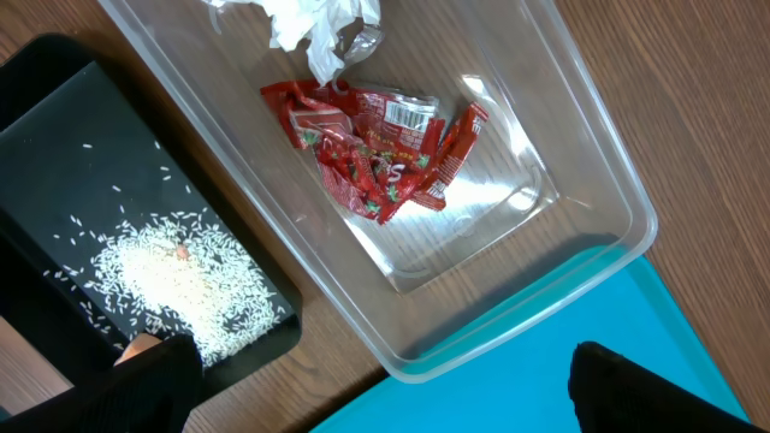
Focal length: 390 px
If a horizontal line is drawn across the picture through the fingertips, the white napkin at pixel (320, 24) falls above it.
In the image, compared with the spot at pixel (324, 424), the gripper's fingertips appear higher.
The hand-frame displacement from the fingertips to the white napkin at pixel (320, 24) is 39 mm to the left, 73 mm up and 189 mm forward.
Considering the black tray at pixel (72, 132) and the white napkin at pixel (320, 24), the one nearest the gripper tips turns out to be the white napkin.
